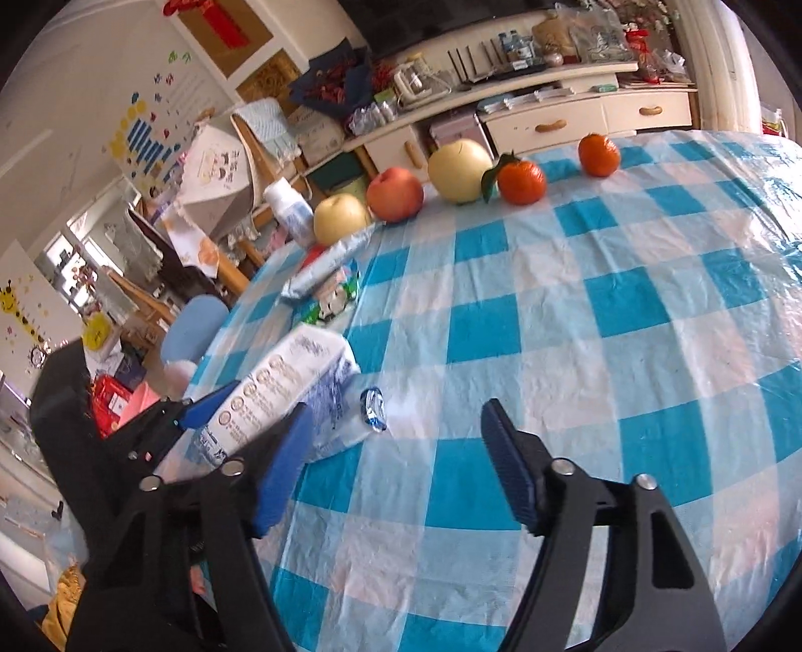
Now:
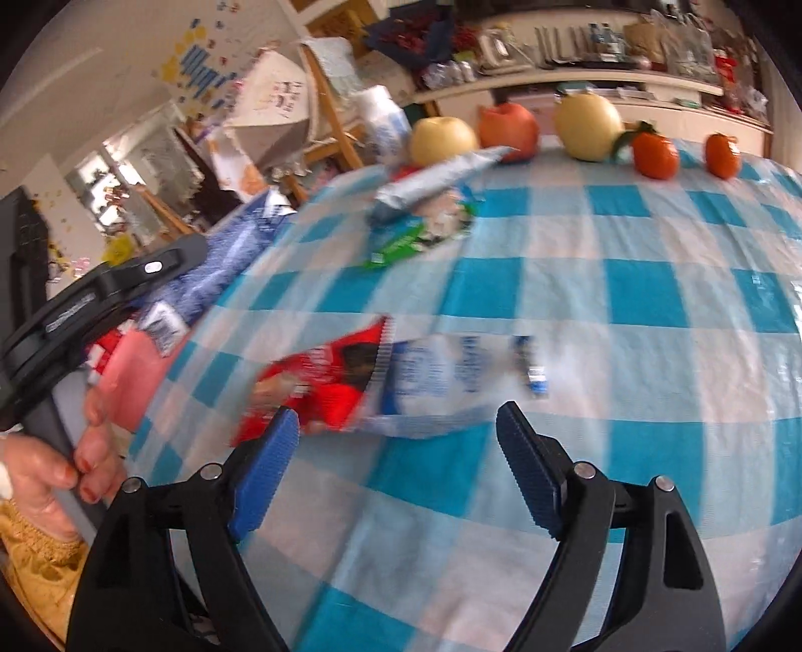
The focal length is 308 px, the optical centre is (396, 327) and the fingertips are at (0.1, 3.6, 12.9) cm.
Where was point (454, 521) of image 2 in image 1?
[342, 515]
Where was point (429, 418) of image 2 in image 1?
[314, 448]
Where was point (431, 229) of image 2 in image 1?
[324, 309]
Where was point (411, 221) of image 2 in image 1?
[312, 304]
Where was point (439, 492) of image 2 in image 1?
[333, 497]
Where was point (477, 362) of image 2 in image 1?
[340, 410]
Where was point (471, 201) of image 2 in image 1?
[353, 279]
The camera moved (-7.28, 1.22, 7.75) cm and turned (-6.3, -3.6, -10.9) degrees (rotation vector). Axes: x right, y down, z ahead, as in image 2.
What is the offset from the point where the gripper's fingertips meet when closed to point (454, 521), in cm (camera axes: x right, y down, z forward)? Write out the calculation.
In image 1: (342, 515)
Lens distortion: too large to triangulate
Depth ≈ 11.5 cm
Right of the camera ≈ 2.6 cm
Down from the camera ≈ 8.6 cm
Offset = (right, down, depth) - fingertips = (2.6, 8.6, 11.5) - (0.1, 3.6, 12.9) = (2.5, 5.0, -1.4) cm
Between the fingers? no
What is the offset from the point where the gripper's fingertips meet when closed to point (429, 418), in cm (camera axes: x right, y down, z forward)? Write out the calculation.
In image 1: (314, 448)
Lens distortion: too large to triangulate
Depth ≈ 13.2 cm
Right of the camera = (x - centre x) · depth / focal length = (429 - 396) · 13.2 / 308 = 1.4 cm
Down from the camera = (y - centre y) · depth / focal length = (418 - 327) · 13.2 / 308 = 3.9 cm
Offset = (right, down, depth) - fingertips = (1.4, 3.9, 13.2) - (0.1, 3.6, 12.9) = (1.3, 0.3, 0.3) cm
Between the fingers? yes
